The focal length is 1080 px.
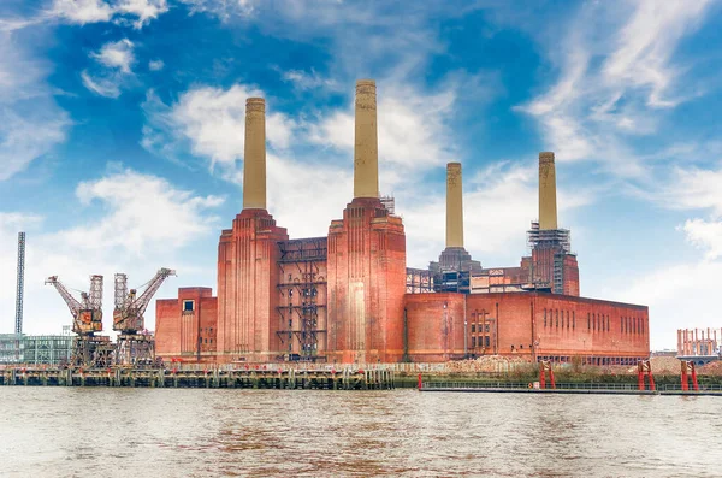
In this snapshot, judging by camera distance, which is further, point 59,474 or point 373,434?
point 373,434

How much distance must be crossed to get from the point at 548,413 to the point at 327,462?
30.9 meters

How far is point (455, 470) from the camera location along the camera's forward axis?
4897 cm

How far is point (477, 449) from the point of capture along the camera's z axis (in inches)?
2229

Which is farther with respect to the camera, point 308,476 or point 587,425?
point 587,425

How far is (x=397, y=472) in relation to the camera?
158 ft

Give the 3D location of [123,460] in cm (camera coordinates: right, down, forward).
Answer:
(-1177, 1097, 5362)

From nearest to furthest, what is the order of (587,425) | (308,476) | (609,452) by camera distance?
(308,476)
(609,452)
(587,425)

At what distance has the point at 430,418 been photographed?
7544cm

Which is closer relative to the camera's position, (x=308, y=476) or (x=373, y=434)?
(x=308, y=476)

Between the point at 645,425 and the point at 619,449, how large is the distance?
43.3 feet

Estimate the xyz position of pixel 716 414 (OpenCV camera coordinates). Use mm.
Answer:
(25227, 12464, 76812)

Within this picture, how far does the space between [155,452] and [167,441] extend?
18.9ft

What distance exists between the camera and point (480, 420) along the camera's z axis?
73.2 meters

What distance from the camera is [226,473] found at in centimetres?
4803

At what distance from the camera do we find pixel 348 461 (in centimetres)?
5188

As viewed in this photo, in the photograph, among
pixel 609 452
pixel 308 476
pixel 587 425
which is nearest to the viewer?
pixel 308 476

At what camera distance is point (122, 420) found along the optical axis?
258 feet

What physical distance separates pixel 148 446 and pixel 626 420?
32042 millimetres

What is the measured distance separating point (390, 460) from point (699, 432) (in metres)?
22.2

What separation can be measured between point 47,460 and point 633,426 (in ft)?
117

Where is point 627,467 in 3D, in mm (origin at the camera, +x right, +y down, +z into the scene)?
(12232, 10493, 49688)

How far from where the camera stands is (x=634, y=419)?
73.2 metres
